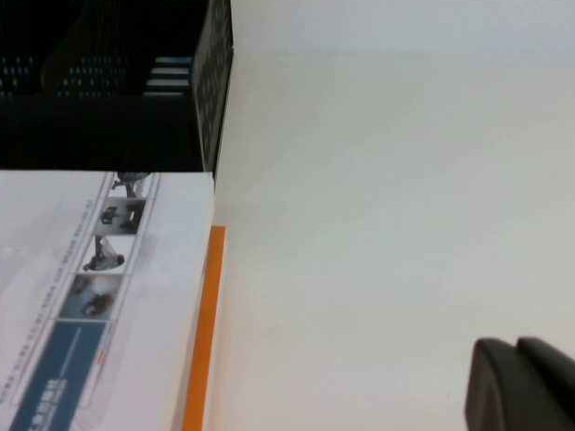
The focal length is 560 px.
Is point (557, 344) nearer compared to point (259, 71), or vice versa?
point (557, 344)

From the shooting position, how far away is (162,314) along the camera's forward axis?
0.671 feet

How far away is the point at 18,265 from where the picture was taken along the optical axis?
0.221 metres

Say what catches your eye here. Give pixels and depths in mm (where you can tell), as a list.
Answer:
- book (87, 298): 209 mm
- stand (96, 113): 283 mm
- orange strip (202, 336)

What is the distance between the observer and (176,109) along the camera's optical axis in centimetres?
28.0

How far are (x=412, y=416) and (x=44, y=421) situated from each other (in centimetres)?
14.9

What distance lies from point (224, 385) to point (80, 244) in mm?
88

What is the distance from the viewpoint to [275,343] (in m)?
0.269

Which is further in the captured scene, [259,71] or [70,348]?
[259,71]

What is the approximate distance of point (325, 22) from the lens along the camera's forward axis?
1.707ft

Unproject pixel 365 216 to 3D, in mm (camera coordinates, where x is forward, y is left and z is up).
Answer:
(336, -47, -1)

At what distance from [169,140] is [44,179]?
6.3cm

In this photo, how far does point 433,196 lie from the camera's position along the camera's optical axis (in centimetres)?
35.1

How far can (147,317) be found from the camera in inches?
7.99

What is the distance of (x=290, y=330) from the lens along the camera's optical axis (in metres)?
0.274

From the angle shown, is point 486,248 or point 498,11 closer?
point 486,248

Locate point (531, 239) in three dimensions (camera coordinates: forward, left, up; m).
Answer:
(0.326, -0.140, -0.014)

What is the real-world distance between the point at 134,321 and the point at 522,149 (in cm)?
29.9
